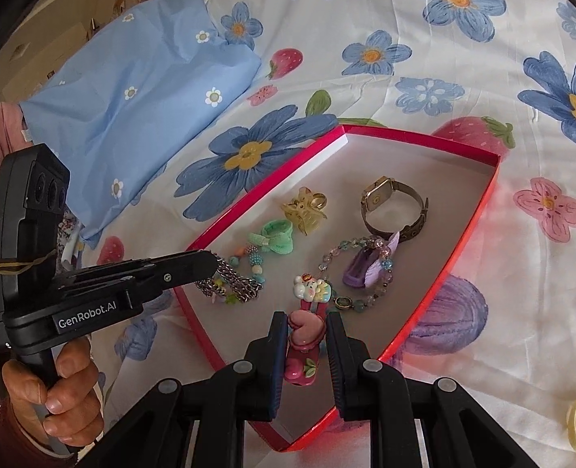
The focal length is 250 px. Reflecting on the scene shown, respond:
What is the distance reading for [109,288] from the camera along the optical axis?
93 millimetres

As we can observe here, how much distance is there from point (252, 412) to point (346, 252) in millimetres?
153

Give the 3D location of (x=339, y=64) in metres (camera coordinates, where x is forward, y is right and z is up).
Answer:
(0.431, 0.100, 0.362)

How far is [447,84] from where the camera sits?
0.28m

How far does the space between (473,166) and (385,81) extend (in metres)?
0.24

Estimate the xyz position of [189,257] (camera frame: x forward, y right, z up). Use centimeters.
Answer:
(15.8, -6.6, -1.5)

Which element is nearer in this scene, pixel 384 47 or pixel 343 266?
pixel 343 266

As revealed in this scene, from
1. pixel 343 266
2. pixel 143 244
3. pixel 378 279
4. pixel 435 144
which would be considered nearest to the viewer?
pixel 378 279

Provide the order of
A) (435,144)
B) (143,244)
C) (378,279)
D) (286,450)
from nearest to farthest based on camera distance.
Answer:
(286,450) < (378,279) < (435,144) < (143,244)

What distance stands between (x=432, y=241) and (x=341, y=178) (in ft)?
0.43

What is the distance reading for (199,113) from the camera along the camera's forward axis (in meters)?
0.53

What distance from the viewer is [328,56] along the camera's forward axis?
0.45 metres

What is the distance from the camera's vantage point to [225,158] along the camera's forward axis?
41.4 centimetres

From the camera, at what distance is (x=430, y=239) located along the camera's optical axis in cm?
17.0

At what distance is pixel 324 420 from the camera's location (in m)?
0.09

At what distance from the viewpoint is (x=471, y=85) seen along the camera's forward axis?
0.27 meters

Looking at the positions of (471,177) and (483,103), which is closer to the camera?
(471,177)

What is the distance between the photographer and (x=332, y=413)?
0.10 m

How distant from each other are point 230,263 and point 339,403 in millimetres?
193

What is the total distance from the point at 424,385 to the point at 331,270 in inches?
5.15

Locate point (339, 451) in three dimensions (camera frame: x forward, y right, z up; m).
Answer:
(0.094, 0.026, -0.117)

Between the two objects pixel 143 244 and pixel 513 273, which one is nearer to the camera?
pixel 513 273

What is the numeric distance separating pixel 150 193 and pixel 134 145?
15.6 centimetres
